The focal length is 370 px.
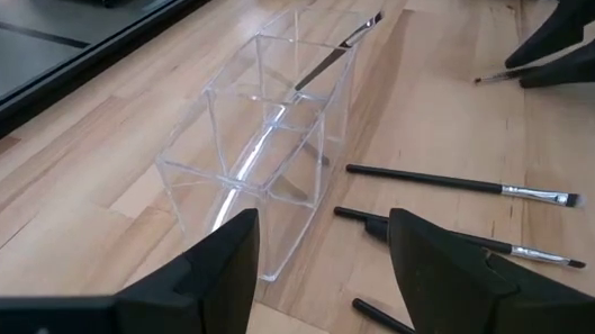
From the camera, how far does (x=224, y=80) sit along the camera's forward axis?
0.34 metres

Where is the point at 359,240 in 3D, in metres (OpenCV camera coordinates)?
(0.037, 0.043, 0.218)

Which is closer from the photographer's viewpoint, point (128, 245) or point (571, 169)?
point (128, 245)

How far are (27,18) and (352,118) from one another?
3.04 metres

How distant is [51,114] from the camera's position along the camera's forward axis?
0.30m

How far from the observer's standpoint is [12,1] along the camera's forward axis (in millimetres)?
2655

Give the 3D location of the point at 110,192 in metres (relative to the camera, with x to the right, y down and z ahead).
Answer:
(-0.126, 0.017, 0.243)

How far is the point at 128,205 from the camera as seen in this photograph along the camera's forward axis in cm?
23.5

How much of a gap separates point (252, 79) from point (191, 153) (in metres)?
0.11

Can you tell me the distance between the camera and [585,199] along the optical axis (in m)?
0.24

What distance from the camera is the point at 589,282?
19.8cm

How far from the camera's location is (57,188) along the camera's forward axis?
0.25 m

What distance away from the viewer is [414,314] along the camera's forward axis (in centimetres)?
8.9

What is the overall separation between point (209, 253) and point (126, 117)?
26.4 cm

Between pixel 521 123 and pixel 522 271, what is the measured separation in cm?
27.4

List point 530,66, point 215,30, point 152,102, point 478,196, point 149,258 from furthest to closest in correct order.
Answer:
point 215,30, point 530,66, point 152,102, point 478,196, point 149,258

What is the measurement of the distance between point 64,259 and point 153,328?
8.00 inches

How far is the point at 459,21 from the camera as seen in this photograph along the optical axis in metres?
0.43

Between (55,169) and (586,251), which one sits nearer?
(586,251)

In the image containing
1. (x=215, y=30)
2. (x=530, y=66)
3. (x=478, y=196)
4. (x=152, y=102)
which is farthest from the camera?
(x=215, y=30)

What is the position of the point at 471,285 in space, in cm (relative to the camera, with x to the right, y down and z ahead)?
(3.1, 2.1, 6.5)

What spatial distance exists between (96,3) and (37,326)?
10.566ft

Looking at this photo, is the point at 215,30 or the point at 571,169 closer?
the point at 571,169
